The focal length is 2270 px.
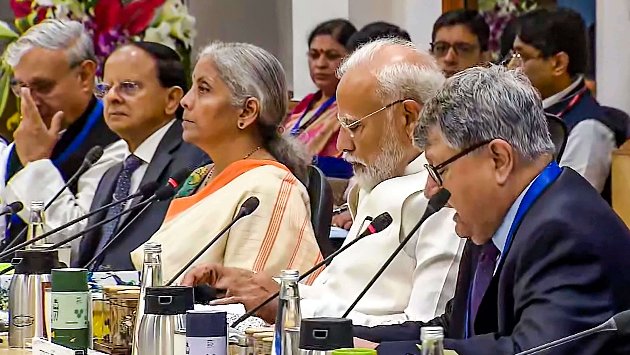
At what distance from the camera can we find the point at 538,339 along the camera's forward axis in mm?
3391

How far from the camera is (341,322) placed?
9.28 feet

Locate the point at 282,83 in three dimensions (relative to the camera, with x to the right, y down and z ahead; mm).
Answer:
(-89, -253, 6145)

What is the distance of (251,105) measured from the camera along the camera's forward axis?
237 inches

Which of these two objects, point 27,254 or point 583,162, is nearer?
point 27,254

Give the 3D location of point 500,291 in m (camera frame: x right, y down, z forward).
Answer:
(0.30, 0.18, 3.69)

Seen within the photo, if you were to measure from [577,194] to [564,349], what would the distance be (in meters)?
0.34

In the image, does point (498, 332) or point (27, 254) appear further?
point (27, 254)

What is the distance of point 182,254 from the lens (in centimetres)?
556

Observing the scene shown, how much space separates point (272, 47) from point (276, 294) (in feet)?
21.4

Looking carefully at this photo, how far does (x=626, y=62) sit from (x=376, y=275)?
4.16m

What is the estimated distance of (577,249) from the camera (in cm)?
352

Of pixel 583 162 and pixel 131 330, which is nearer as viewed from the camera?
pixel 131 330

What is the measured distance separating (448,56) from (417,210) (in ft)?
14.5

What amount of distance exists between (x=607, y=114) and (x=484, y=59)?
1093 millimetres

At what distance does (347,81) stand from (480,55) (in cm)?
391

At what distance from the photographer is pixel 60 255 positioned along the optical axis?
5.31 m

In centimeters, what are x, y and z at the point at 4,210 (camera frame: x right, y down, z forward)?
(-85, 9, 621)

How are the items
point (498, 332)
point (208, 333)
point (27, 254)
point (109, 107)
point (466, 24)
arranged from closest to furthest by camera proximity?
point (208, 333)
point (498, 332)
point (27, 254)
point (109, 107)
point (466, 24)

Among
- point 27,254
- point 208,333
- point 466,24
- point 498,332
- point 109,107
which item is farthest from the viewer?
point 466,24

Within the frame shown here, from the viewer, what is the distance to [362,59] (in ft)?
16.3

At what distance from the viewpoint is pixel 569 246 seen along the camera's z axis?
11.6 ft

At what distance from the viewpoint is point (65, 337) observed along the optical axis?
3809 mm
